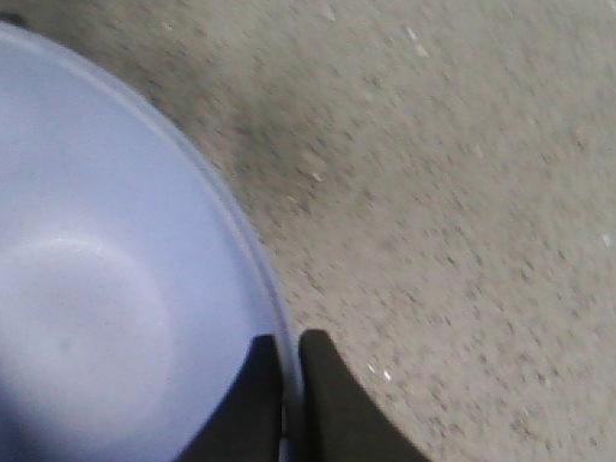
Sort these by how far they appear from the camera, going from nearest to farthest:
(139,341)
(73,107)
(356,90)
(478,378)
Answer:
(73,107), (139,341), (478,378), (356,90)

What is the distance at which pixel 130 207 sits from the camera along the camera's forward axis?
0.141 m

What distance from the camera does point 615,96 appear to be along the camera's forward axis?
0.299m

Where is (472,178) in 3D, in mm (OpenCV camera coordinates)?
(81, -26, 290)

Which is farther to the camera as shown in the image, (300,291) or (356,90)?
(356,90)

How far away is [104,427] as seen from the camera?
5.89 inches

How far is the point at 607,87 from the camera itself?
0.983 feet

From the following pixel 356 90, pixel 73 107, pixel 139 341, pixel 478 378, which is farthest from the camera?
pixel 356 90

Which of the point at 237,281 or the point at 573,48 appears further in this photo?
the point at 573,48

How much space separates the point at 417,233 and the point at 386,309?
39 millimetres

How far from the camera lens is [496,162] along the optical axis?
29.1 cm

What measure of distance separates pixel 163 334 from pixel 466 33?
23.4 cm

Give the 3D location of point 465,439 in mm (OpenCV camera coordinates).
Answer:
(70, 93, 268)

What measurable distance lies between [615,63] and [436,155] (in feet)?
0.341

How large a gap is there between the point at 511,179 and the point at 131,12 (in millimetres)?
212

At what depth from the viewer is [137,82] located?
0.974ft

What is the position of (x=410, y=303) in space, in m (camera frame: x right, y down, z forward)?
(0.048, 0.034, 0.278)

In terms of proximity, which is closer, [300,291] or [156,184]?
[156,184]

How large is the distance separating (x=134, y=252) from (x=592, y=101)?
9.84 inches

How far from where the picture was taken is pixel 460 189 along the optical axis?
28.9 cm

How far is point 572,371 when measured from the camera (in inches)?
10.79

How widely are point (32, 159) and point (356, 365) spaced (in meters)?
0.179

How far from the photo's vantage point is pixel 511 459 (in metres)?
0.267
